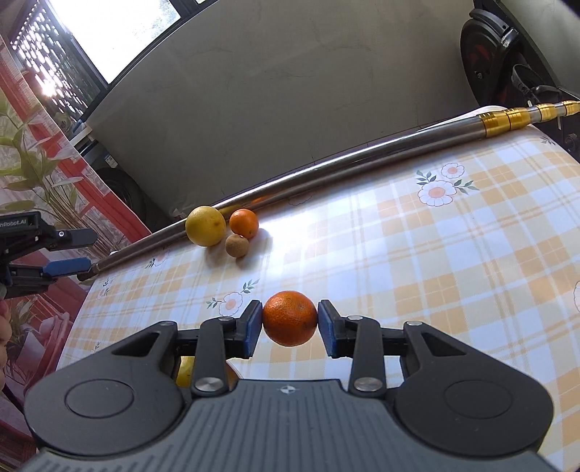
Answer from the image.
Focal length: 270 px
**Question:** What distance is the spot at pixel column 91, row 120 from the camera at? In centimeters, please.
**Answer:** About 124.2 cm.

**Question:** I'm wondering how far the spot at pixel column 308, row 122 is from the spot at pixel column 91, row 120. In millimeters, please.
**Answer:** About 1342 mm.

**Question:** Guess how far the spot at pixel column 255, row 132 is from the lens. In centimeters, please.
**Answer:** About 131.0 cm.

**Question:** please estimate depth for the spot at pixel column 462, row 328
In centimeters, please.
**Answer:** About 14.7 cm.

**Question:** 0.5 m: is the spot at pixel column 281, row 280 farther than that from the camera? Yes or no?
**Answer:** No.

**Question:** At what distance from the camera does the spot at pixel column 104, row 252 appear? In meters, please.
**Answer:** About 0.867 m.

